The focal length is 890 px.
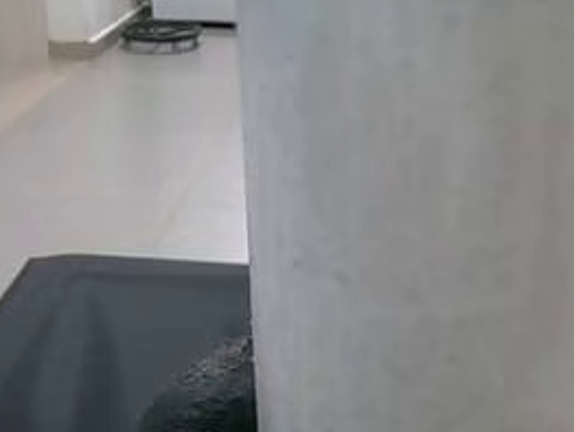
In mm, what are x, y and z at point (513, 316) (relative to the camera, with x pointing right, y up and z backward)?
(14, -6, -54)

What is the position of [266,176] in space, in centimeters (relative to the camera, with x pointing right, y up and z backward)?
(-0.1, 0.3, -6.1)

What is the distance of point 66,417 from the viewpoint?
376 millimetres

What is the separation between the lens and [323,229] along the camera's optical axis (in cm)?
5.7

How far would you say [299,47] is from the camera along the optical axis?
5.7 cm

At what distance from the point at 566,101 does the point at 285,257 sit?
0.02 m

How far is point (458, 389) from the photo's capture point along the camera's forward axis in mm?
55

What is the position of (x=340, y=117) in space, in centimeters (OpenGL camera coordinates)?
(0.3, 0.6, -5.5)

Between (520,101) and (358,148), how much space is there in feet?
0.03

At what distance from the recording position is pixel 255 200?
0.06 meters

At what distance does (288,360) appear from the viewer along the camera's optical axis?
0.203 ft

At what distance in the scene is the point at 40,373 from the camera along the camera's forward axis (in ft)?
1.31

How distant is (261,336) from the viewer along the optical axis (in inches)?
2.56

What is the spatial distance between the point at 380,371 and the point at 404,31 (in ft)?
0.07

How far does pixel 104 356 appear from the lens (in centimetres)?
41.6
